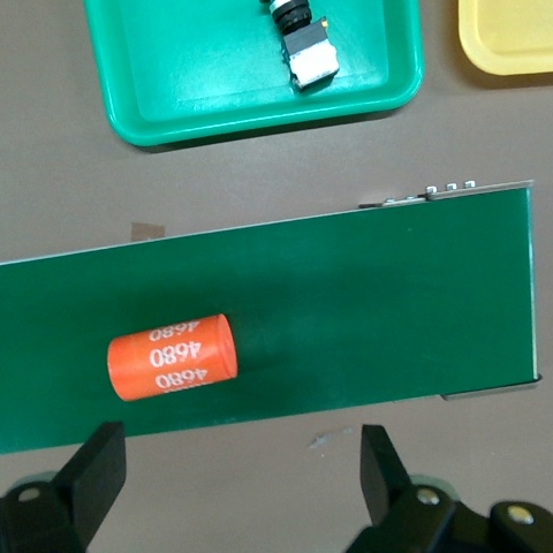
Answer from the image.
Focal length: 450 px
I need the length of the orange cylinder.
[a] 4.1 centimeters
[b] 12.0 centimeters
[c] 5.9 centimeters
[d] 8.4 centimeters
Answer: [d]
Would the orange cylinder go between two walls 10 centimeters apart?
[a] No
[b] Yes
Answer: [b]
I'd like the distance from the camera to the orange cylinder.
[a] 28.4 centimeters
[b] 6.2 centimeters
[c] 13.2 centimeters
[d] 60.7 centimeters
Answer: [a]
